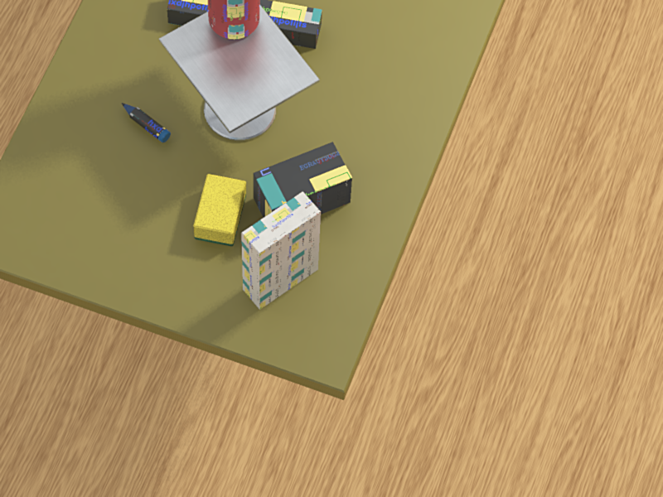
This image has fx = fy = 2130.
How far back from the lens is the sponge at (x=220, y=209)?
2.9 m
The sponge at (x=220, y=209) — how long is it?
0.1 m
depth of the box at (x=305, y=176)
2.9 m
